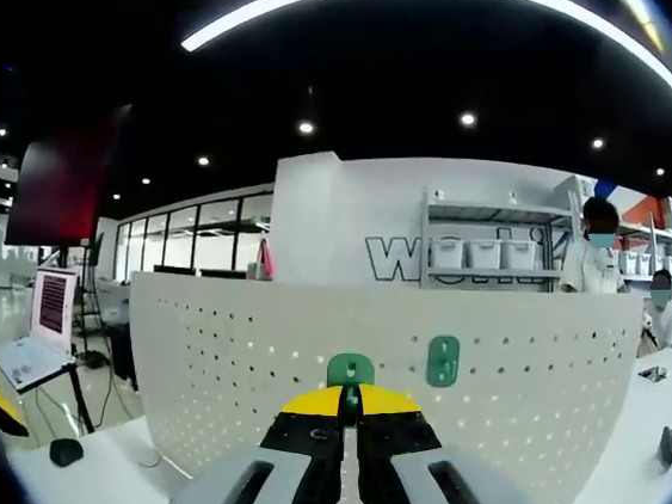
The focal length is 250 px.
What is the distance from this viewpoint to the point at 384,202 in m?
2.67

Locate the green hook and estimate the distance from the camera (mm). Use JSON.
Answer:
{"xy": [350, 370], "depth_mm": 122}

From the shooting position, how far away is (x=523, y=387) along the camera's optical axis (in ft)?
0.48

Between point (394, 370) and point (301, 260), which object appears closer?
point (394, 370)

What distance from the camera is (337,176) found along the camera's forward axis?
9.357ft

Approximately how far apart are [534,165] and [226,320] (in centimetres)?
337.4

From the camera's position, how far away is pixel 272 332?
22.2cm

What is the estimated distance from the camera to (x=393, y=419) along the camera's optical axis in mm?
70

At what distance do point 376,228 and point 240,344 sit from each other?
251.5 cm

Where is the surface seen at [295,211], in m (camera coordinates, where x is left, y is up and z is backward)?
(0.455, 0.449, -2.781)

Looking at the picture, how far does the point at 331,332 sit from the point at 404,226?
98.91 inches

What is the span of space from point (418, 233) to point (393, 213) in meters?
0.34

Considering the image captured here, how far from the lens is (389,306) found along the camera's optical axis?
0.19 metres

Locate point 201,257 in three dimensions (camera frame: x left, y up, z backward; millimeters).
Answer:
(2385, -61, -4009)

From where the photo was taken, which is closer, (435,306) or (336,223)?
(435,306)

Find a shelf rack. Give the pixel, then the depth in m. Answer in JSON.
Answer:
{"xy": [489, 243], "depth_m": 1.795}

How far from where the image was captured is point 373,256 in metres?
2.65

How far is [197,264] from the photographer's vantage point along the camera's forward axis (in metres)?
4.01
